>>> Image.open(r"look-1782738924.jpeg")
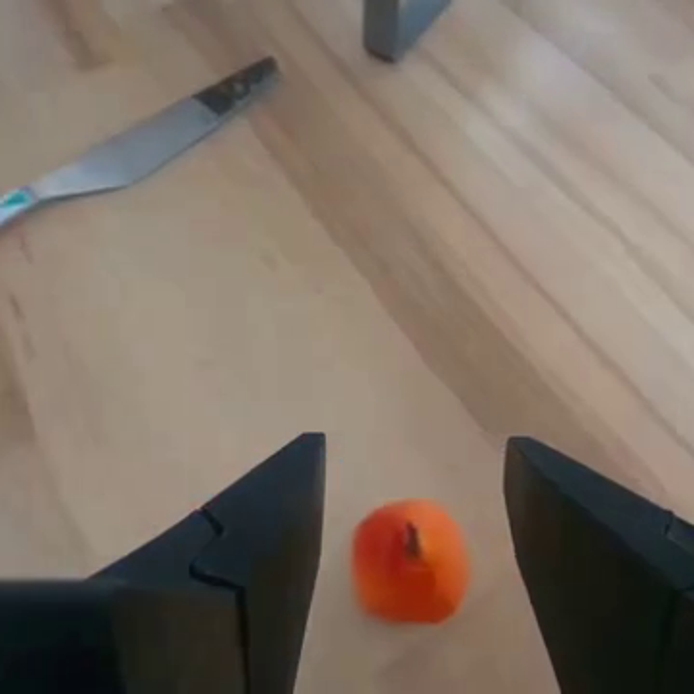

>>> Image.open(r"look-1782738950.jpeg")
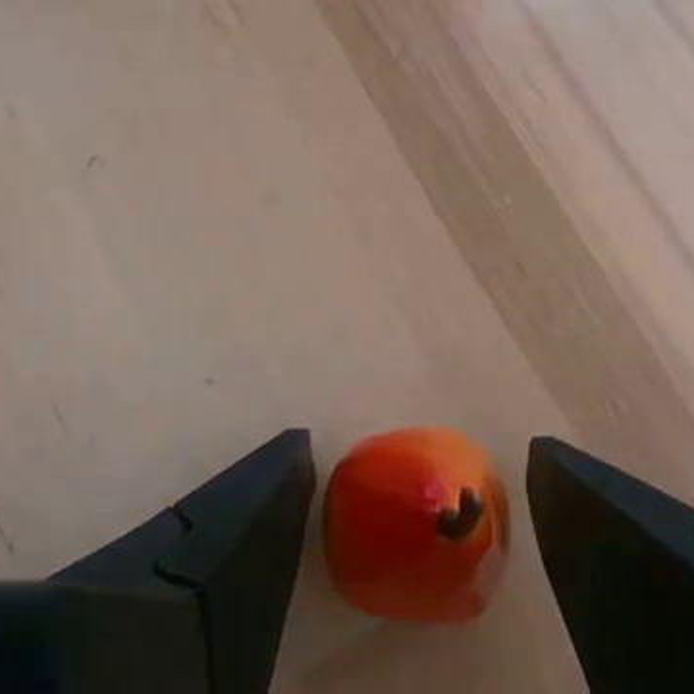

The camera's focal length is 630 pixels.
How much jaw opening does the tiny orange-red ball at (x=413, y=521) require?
1.1 inches.

